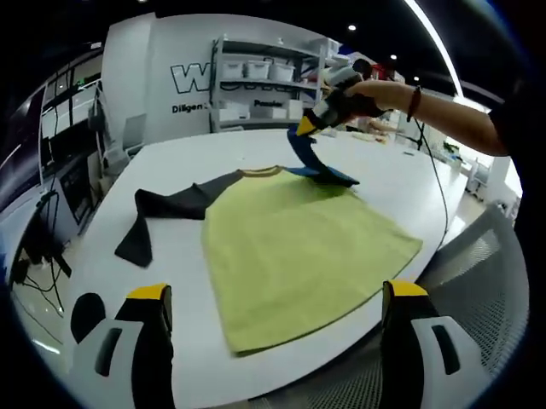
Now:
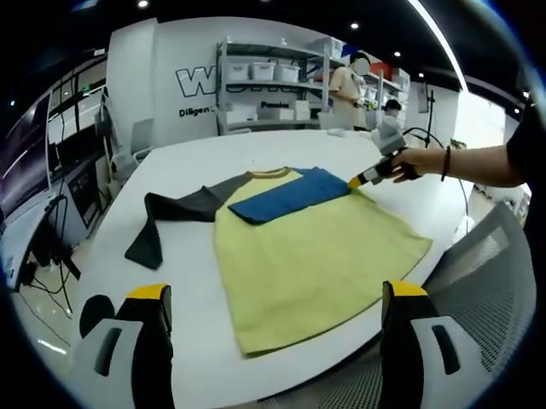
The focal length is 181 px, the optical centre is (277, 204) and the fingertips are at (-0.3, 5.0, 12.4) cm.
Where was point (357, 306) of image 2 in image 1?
[347, 305]
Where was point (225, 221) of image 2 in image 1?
[215, 218]
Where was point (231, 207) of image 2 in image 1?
[221, 205]
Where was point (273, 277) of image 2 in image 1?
[263, 276]
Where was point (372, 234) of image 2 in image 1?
[362, 234]
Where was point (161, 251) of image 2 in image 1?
[151, 248]
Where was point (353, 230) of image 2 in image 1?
[343, 230]
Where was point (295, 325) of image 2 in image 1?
[285, 324]
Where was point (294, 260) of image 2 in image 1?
[284, 259]
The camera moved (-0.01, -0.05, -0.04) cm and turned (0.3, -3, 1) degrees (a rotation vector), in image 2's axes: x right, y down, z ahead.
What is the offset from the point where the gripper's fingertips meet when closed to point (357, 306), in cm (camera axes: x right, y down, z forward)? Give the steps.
In image 1: (347, 305)
Lens distortion: too large to triangulate
Estimated depth ≈ 18.0 cm
Right of the camera ≈ 9.9 cm
Down from the camera ≈ 12.5 cm
Offset = (right, down, depth) − fingertips = (9.9, 12.5, 18.0) − (-0.3, 5.0, 12.4) = (10.2, 7.5, 5.6) cm
If I closed now, would that point be between the fingertips? no
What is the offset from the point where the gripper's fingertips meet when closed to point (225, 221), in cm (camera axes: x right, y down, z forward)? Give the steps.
In image 1: (215, 218)
Lens distortion: small
With the camera's turn undone = (215, 218) rotated by (-0.3, 3, -1) degrees = (226, 220)
Disparity in x = 226 − 225 = 1 px, too small to triangulate
Estimated depth ≈ 32.0 cm
Right of the camera ≈ -9.4 cm
Down from the camera ≈ 3.0 cm
Offset = (right, down, depth) − fingertips = (-9.4, 3.0, 32.0) − (-0.3, 5.0, 12.4) = (-9.1, -2.0, 19.6) cm
If I closed now, would that point be between the fingertips? no
